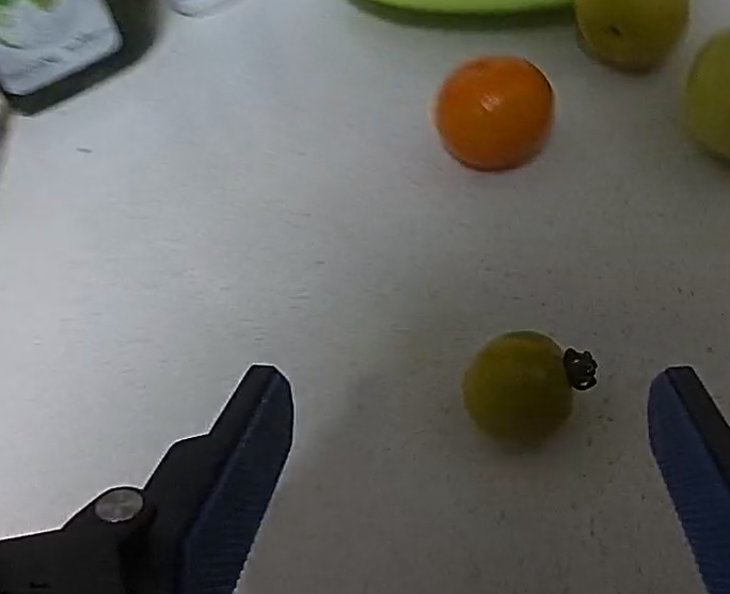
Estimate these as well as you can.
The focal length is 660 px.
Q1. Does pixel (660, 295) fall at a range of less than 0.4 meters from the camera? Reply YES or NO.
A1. YES

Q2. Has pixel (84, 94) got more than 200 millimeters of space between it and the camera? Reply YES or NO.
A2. YES

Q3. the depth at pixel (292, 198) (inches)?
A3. 9.9 inches

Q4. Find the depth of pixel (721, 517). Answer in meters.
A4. 0.077 meters

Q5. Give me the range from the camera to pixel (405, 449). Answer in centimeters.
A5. 17.5 centimeters

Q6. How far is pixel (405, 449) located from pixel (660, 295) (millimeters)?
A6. 88 millimeters

